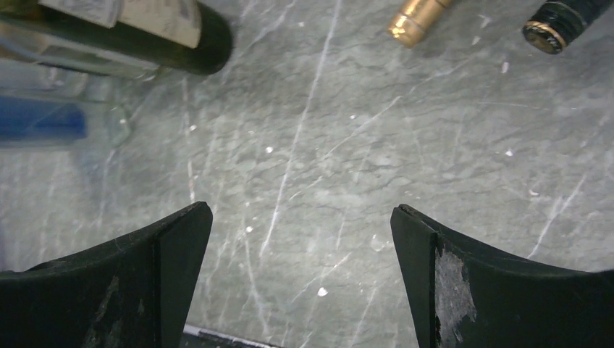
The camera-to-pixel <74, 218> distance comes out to 499 mm.
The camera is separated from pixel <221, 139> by 364 mm.
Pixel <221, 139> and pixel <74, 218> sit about 329 mm from each other.
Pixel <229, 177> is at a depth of 364 mm.
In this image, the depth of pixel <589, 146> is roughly 227 mm.
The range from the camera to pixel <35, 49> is 291 mm.
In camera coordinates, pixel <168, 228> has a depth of 108 mm.
